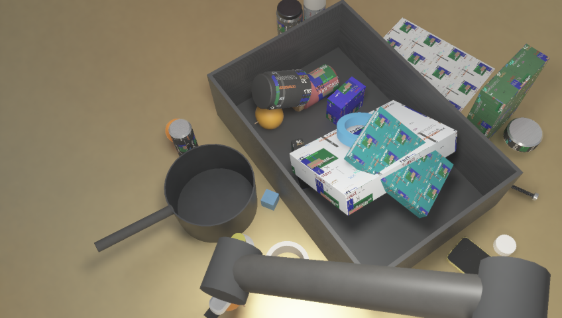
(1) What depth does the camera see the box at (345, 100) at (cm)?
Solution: 126
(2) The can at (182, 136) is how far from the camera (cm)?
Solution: 118
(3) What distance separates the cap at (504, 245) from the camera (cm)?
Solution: 115
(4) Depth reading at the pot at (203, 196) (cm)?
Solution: 124
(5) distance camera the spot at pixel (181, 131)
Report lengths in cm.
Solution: 118
